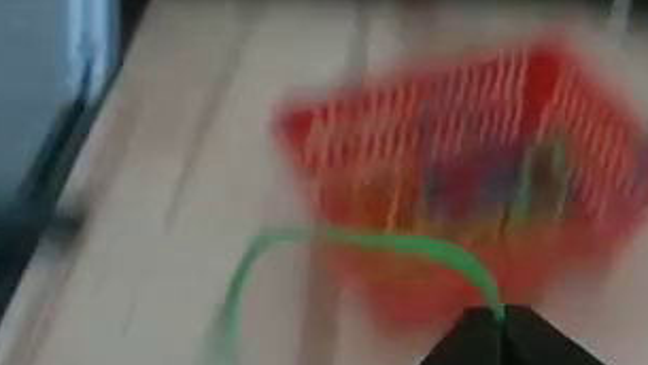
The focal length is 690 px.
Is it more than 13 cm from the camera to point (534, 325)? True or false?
false
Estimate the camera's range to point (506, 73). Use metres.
0.348 m
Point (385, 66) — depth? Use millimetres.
399 mm
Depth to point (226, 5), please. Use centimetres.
44.2 cm
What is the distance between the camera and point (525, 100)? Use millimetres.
353 mm
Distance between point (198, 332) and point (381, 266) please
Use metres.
0.081 m
